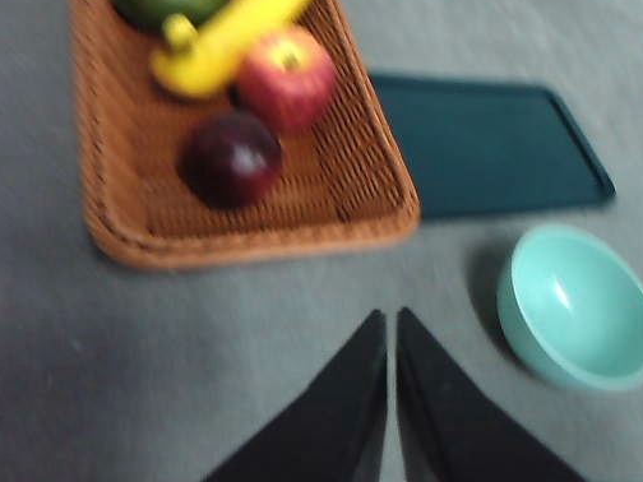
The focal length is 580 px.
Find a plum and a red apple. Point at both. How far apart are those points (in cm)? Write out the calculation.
Plum: pixel (234, 157), depth ≈ 34.6 cm
Red apple: pixel (285, 77), depth ≈ 39.0 cm
Offset across the image ≈ 6.1 cm
Depth offset = 39.0 - 34.6 = 4.4 cm
Total distance = sqrt(offset across the image^2 + depth offset^2) = sqrt(6.1^2 + 4.4^2) = 7.5 cm
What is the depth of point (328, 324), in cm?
37.9
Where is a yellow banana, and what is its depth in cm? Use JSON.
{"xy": [236, 21], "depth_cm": 42.5}
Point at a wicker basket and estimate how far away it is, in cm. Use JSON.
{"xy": [129, 198], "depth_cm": 33.8}
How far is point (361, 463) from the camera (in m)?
0.09
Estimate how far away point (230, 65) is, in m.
0.41
